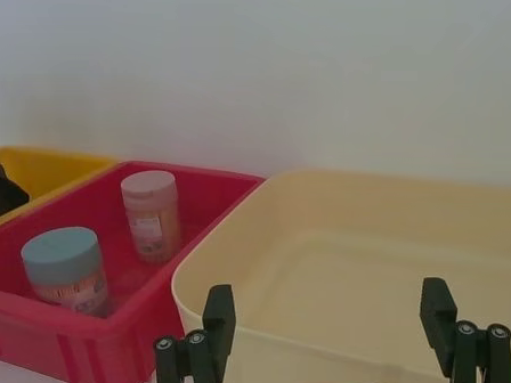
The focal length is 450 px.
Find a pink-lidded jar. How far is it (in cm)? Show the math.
Location: (149, 192)
Opposite edges: (129, 220), (178, 212)
Apparent span = √((178 − 129)² + (220 − 212)²) = 50 px
Actual span ≈ 4.4 cm
Depth = focal length × actual span / apparent span = 450 × 4.4 / 50 = 39.6 cm
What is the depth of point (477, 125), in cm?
41.4
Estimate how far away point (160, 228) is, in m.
0.42
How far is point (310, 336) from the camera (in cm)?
36.0
